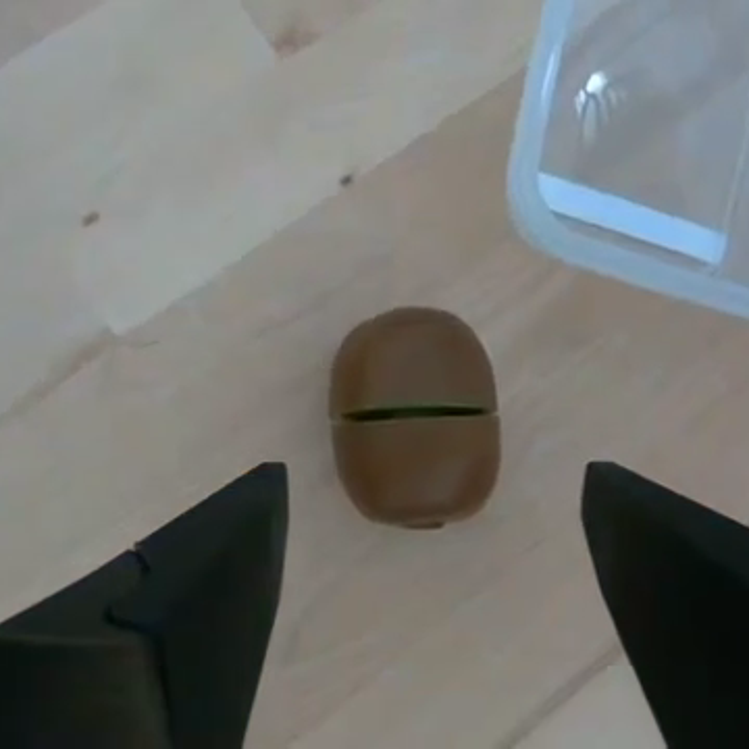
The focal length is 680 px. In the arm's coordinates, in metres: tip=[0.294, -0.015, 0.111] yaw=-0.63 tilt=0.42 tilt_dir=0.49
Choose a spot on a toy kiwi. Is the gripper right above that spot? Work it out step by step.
Toy kiwi: at (412, 402)
Spot straight below the gripper: (362, 456)
Gap right in the picture ≈ 0.012 m
Gap up in the picture ≈ 0.015 m
Picture right, in the arm's axes = (cos(yaw), sin(yaw)) = (cos(-0.63), sin(-0.63)) = (0.808, -0.589)
Picture up, in the arm's axes = (-sin(yaw), cos(yaw)) = (0.589, 0.808)
Move = gap right × picture right + gap up × picture up = 0.012 × (0.808, -0.589) + 0.015 × (0.589, 0.808) = (0.019, 0.005) m
Goal = tip + move = (0.294, -0.015) + (0.019, 0.005) = (0.313, -0.010) m
Distance to move = √(0.019² + 0.005²) = 0.01965 m
Lined up (within 0.02 m)? 0.01965 < 0.02, so yes
